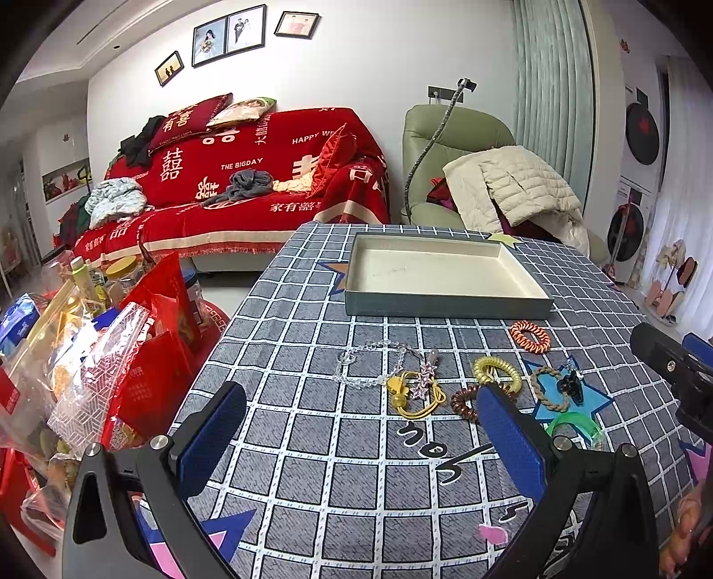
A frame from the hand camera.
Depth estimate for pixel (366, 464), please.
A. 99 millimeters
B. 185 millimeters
B. 185 millimeters
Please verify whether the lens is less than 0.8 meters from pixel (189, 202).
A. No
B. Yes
A. No
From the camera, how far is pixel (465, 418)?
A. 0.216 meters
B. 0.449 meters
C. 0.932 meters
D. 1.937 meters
A. 0.216 meters
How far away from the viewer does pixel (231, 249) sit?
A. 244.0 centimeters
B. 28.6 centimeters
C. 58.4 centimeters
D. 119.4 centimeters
D. 119.4 centimeters
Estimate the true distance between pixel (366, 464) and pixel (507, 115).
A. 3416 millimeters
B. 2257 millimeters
B. 2257 millimeters
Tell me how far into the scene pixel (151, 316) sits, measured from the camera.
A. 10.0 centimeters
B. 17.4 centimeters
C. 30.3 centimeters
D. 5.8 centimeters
C. 30.3 centimeters
